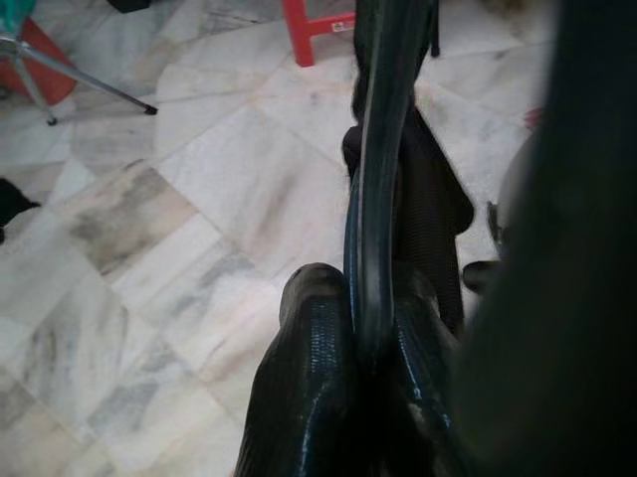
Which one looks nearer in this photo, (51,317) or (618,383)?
(618,383)

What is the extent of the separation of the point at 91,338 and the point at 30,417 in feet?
0.77

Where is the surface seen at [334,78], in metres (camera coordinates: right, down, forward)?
(0.038, -0.430, 1.065)

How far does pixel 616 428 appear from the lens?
0.203 feet

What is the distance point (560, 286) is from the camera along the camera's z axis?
0.07 m

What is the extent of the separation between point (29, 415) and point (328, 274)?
1.24m

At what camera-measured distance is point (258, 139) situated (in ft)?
3.49

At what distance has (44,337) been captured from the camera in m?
1.04

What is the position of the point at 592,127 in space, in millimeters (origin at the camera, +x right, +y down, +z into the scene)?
(48, -20, 71)

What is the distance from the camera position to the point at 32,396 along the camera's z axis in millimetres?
998

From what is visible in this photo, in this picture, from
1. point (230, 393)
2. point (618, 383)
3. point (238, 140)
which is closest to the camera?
point (618, 383)

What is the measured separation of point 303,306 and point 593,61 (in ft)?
0.22

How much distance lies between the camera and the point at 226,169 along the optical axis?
1.06 m

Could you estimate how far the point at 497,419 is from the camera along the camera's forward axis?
69 millimetres

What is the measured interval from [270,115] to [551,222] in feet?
3.52

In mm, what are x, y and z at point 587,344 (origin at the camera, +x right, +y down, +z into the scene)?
(45, 18, 66)

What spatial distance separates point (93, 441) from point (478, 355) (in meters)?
1.10

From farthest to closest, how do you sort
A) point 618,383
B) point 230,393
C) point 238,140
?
point 238,140 → point 230,393 → point 618,383

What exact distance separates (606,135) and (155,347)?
1.02 metres

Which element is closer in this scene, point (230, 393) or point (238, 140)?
point (230, 393)

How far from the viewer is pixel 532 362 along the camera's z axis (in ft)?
0.23

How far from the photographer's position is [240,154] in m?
1.06
